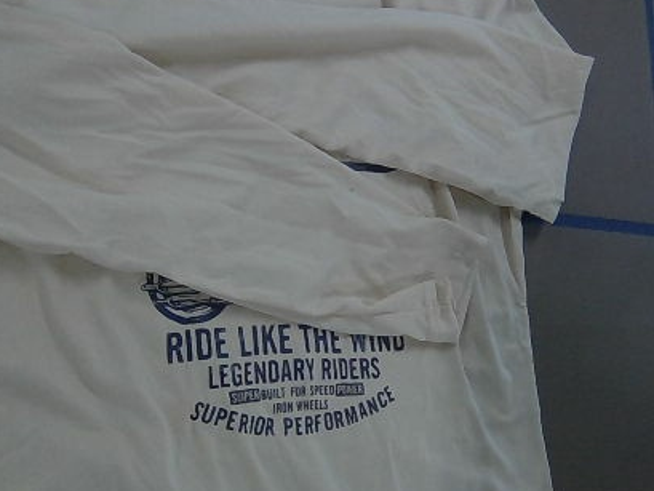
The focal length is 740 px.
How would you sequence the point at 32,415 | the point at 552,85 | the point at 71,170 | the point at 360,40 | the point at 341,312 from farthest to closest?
the point at 552,85, the point at 360,40, the point at 341,312, the point at 71,170, the point at 32,415

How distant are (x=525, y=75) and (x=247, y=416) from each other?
329 millimetres

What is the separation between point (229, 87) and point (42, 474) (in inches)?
9.18

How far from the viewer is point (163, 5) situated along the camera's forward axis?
0.426 m

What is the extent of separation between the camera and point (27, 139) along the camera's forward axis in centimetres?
37.5

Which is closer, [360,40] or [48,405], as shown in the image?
[48,405]

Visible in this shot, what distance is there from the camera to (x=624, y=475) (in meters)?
0.545

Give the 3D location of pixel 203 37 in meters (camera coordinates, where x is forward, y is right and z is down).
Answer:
(0.434, -0.071, -0.121)

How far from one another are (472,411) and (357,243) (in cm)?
13.6

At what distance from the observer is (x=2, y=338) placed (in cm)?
35.4

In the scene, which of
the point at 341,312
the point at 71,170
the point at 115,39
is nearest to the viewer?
the point at 71,170

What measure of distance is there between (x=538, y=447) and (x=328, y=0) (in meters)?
0.332

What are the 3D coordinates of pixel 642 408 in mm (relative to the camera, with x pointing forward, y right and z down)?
(567, 241, 125)

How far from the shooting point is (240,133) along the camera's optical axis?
17.13 inches

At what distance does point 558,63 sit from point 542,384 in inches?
9.63

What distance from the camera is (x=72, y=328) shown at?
37.1 cm

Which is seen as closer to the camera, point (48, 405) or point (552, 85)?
point (48, 405)

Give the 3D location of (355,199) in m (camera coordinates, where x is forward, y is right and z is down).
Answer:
(0.467, 0.018, -0.029)

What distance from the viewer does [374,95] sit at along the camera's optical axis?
489mm

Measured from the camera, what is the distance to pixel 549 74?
1.865 ft

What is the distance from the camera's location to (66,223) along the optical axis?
0.374 m

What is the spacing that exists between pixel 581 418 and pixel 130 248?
34.4cm

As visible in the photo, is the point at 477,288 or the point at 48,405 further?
the point at 477,288
